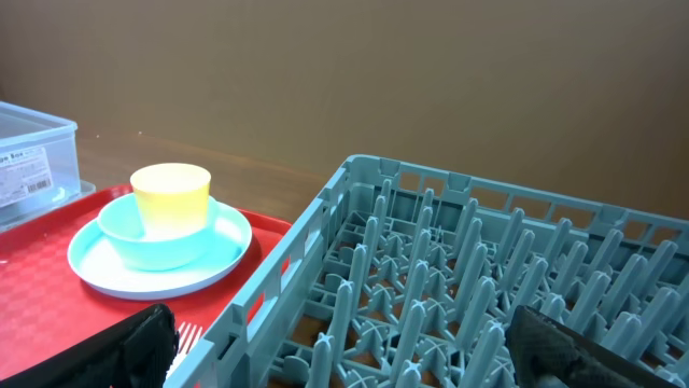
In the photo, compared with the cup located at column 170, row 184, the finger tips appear lower.
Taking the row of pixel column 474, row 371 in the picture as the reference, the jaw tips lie above it.
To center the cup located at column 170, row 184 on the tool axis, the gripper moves 18.3 centimeters left and 7.5 centimeters down.
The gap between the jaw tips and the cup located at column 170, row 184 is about 33.2 centimeters.
